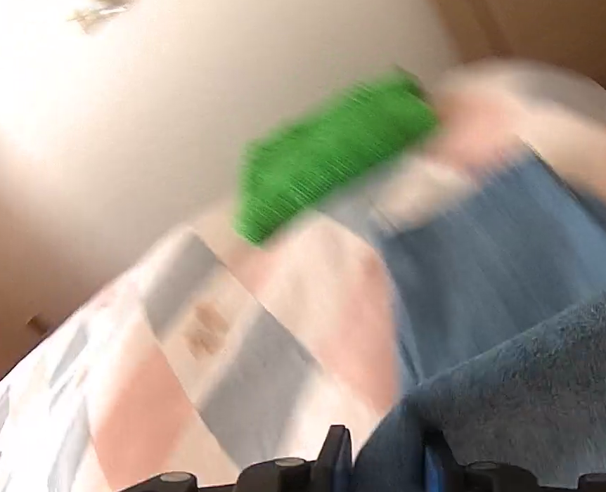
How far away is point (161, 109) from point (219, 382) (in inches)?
49.45

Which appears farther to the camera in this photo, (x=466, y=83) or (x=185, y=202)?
(x=185, y=202)

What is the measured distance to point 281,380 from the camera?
18.57 inches

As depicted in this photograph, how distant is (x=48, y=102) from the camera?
1.507 meters

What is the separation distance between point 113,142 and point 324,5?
77.3 centimetres

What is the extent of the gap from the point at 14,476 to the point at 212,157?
3.876 ft

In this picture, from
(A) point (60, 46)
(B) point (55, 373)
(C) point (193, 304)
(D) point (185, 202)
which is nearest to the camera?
(C) point (193, 304)

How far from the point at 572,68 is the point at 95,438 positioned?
159.4 centimetres

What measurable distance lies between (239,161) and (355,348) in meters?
1.316

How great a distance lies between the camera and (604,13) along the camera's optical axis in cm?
132.3

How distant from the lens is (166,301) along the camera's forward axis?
2.240 feet

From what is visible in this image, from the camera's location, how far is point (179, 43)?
1.469 metres

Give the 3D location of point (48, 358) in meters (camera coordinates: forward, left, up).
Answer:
(0.901, 0.492, -0.195)

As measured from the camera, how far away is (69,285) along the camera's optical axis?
1866 mm

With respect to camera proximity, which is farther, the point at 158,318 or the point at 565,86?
the point at 158,318

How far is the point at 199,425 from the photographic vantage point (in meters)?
0.476

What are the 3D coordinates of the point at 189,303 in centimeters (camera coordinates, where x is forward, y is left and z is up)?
(65.3, 14.5, -6.9)

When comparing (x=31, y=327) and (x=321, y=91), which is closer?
(x=321, y=91)

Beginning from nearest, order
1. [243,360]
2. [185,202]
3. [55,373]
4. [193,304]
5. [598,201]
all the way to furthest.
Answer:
1. [598,201]
2. [243,360]
3. [193,304]
4. [55,373]
5. [185,202]

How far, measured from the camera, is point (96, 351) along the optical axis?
748 mm

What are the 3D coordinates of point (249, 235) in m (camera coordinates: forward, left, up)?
(0.667, 0.069, 0.014)

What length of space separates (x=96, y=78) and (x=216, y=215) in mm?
971

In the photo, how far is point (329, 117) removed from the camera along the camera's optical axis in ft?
2.432
